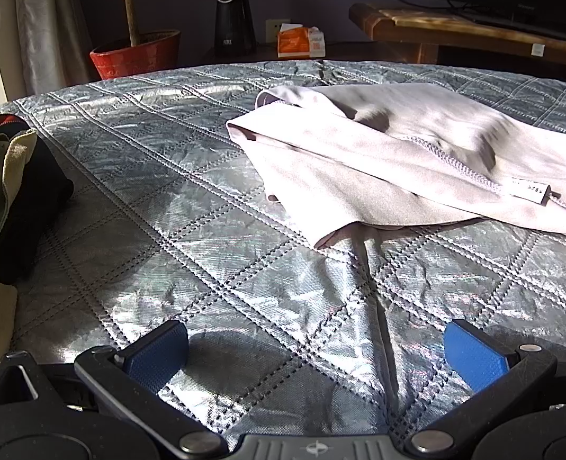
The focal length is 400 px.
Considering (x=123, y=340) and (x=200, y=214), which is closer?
(x=123, y=340)

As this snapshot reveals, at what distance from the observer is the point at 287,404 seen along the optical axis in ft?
0.424

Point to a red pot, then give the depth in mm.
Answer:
[137, 51], 852 mm

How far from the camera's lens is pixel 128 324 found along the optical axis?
0.528ft

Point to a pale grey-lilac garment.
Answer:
(450, 160)

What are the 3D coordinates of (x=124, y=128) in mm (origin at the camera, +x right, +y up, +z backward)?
(-149, 94, -337)

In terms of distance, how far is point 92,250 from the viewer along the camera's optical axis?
0.662 ft

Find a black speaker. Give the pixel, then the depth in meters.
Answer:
(232,12), 0.961 meters

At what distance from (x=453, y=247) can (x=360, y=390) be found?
0.315 feet

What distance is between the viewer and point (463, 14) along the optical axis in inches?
36.32

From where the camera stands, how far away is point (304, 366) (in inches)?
5.55

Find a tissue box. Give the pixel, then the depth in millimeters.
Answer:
[298,41], 970 millimeters

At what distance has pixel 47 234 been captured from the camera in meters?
0.216

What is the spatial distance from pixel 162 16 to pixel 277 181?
119.8cm

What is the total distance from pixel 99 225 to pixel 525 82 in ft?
1.640

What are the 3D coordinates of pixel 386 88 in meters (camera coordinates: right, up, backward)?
(0.086, 0.120, -0.310)

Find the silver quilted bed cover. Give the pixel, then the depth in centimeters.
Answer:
(210, 213), 22.2 centimeters

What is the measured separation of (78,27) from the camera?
911 mm

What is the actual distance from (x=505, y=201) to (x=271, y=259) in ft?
0.430

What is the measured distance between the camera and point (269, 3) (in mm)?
1127

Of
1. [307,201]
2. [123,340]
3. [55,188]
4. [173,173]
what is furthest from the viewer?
[173,173]

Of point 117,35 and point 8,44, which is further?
point 117,35
